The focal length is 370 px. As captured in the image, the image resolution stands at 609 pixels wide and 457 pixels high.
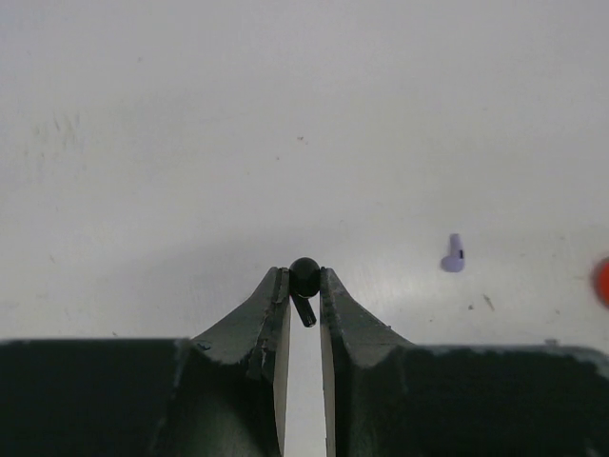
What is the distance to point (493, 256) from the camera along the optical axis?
0.319m

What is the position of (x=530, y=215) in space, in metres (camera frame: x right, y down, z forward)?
(0.197, -0.014, 0.323)

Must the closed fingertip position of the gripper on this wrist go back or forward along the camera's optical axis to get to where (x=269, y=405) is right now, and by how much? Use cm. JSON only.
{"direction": "back", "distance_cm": 7.7}

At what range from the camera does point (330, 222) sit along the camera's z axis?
32.7cm

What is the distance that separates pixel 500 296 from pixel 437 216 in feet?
0.280

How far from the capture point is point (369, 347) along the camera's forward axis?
7.3 cm

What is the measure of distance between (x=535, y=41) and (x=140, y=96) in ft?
1.234

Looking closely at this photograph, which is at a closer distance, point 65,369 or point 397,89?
point 65,369

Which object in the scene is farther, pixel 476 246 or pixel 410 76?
pixel 410 76

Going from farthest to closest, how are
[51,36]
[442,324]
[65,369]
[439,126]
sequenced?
1. [51,36]
2. [439,126]
3. [442,324]
4. [65,369]

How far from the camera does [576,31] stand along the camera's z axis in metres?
0.348

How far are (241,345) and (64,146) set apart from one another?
359mm

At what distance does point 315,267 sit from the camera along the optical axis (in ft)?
0.486

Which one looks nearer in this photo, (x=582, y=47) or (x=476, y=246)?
(x=476, y=246)

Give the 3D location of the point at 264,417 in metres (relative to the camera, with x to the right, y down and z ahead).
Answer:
(-0.007, 0.032, 0.065)

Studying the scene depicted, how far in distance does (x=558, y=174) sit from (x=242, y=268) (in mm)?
291

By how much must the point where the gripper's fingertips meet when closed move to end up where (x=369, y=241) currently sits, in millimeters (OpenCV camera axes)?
(56, -10, 175)

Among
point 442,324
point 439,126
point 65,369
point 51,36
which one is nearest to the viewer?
point 65,369

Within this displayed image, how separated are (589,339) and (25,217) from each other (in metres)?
0.503

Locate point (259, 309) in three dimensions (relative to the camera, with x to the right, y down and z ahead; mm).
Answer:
(-12, 20, 98)

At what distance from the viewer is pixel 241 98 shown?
1.138ft

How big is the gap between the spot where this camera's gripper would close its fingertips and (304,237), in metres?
0.177

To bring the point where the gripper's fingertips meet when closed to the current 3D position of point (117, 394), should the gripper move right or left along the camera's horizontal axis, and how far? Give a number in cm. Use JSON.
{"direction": "left", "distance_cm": 1.6}

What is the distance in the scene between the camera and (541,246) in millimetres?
319

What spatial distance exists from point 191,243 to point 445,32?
307 mm

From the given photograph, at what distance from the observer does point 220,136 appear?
0.342 metres

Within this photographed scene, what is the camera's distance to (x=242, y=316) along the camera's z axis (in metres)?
0.094
